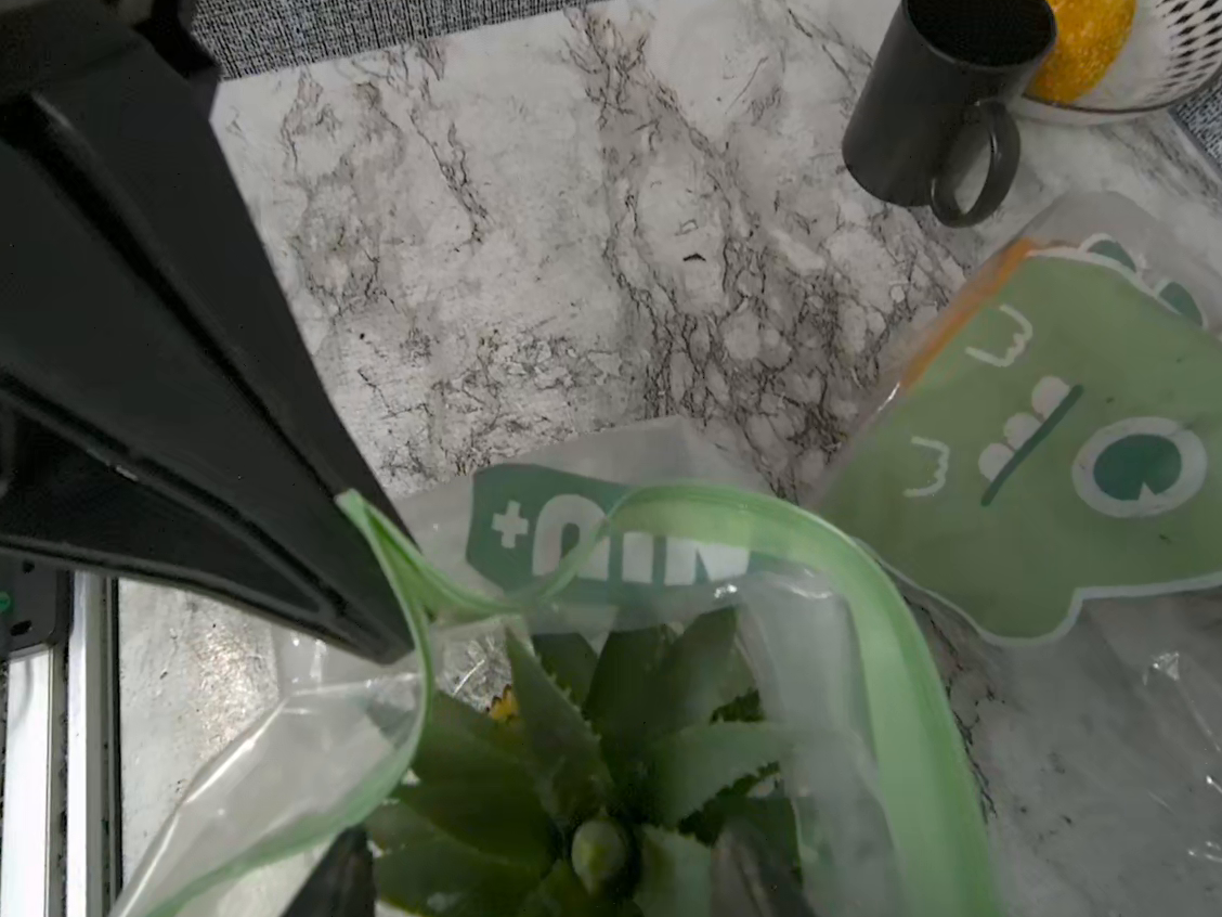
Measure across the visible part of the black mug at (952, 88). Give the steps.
True size ≈ 7.9 cm
Edges: (874, 59), (1007, 109)
Size in the image = √((1007 − 874)² + (109 − 59)²) = 142 px
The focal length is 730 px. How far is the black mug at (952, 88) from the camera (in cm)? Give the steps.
Distance from the camera = focal length × true size ÷ size in the image = 730 × 7.9 ÷ 142 = 40.6 cm
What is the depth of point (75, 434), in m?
0.090
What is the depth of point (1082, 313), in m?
0.307
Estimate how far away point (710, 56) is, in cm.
53.4
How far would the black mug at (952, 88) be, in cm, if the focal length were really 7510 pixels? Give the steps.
Distance from the camera = focal length × true size ÷ size in the image = 7510 × 7.9 ÷ 142 = 417.8 cm
